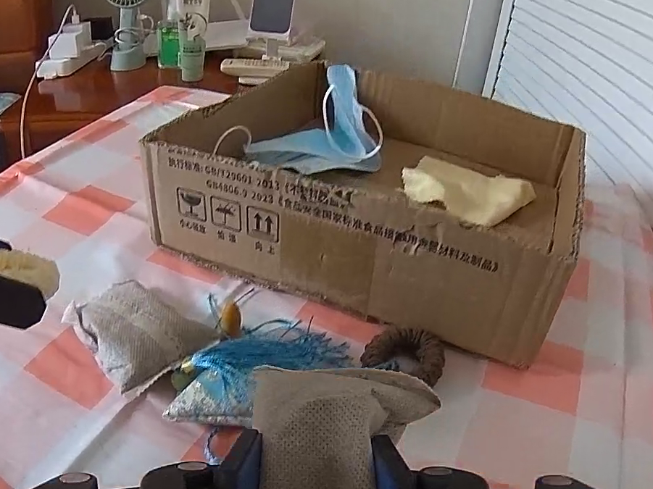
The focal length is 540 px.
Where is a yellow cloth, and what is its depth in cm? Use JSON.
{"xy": [473, 197], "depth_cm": 39.6}
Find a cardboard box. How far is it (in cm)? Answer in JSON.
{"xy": [344, 240], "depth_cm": 28.2}
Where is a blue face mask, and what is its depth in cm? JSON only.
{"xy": [340, 145], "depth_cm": 41.2}
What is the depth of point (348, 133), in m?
0.407
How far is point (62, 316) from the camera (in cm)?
29.9
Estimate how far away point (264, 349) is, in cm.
25.8
